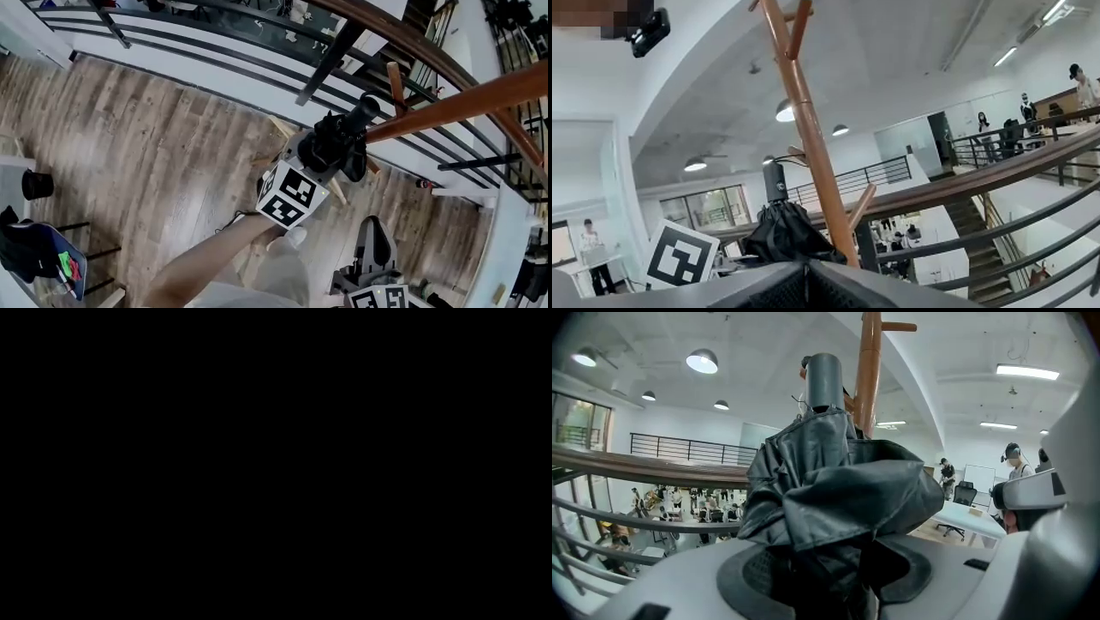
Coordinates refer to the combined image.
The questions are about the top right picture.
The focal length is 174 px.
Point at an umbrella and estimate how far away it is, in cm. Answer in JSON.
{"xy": [781, 227], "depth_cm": 23.1}
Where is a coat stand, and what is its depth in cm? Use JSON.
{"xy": [800, 102], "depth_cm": 24.7}
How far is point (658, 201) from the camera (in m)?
3.858
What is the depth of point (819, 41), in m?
2.800
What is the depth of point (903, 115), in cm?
503.6
